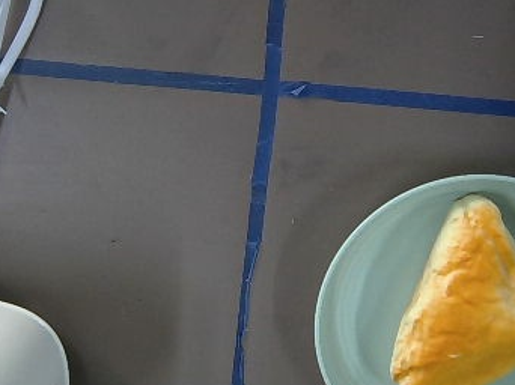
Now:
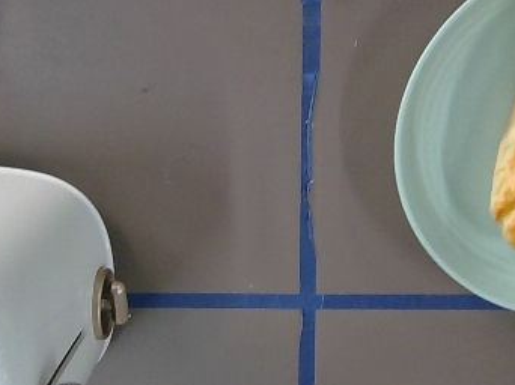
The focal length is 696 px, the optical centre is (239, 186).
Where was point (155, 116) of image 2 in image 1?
[119, 263]
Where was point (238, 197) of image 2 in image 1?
[183, 336]
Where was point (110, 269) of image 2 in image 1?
out of view
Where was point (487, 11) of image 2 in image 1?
[399, 212]
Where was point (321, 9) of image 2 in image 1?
[266, 192]
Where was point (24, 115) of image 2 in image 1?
[6, 250]
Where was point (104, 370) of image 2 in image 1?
out of view
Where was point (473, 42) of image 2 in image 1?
[387, 235]
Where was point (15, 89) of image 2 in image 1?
[1, 229]
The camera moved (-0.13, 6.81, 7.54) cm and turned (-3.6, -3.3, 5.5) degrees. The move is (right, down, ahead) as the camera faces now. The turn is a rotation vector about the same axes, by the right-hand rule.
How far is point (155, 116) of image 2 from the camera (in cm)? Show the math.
In image 1: (119, 263)
Lens distortion: small
Without the rotation = (119, 263) rotated by (3.6, 3.3, -5.5) degrees = (166, 228)
Shift in y = 228 - 116 = 112 px
Pixels from centre = 228 - 186 = 42 px
Depth = (focal length * move down - pixels from centre * move ahead) / shift = (696 * 6.81 - 42 * 7.54) / 112 = (4739.76 - 316.68) / 112 = 4423.08 / 112 = 39.5 cm
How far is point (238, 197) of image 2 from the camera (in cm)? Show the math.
In image 1: (183, 336)
Lens distortion: small
Without the rotation = (183, 336) rotated by (3.6, 3.3, -5.5) degrees = (236, 293)
Shift in y = 293 - 197 = 96 px
Pixels from centre = 293 - 186 = 107 px
Depth = (focal length * move down - pixels from centre * move ahead) / shift = (696 * 6.81 - 107 * 7.54) / 96 = (4739.76 - 806.78) / 96 = 3932.98 / 96 = 41.0 cm
